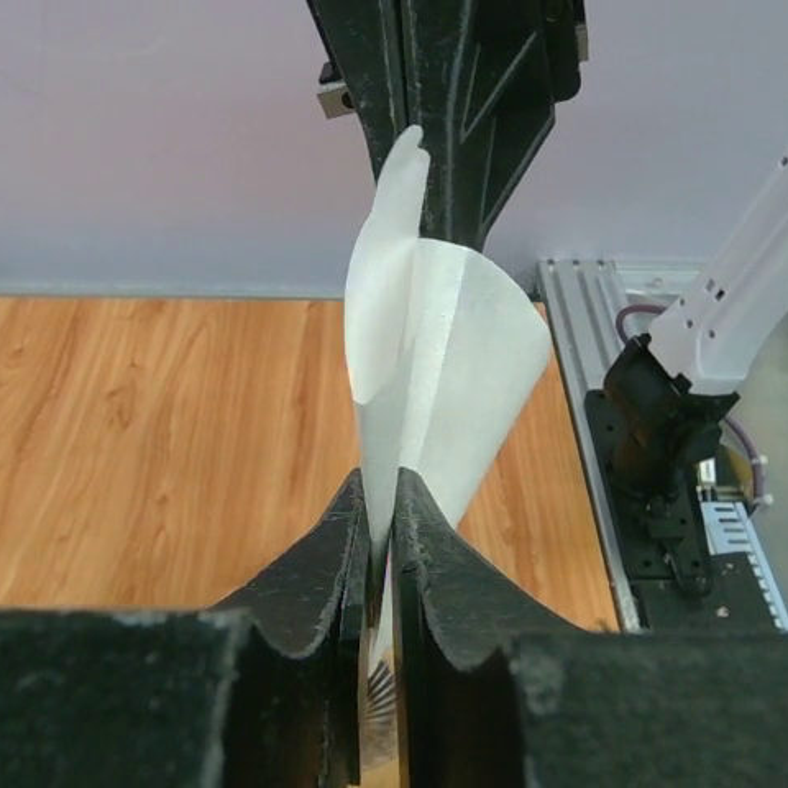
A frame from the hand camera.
Which direction and how far sideways to align the fingertips with the paper at (445, 335)?

right: 14 mm

Find the distance between the paper at (445, 335) and the camera.
(1) 238 mm (2) 156 mm

2

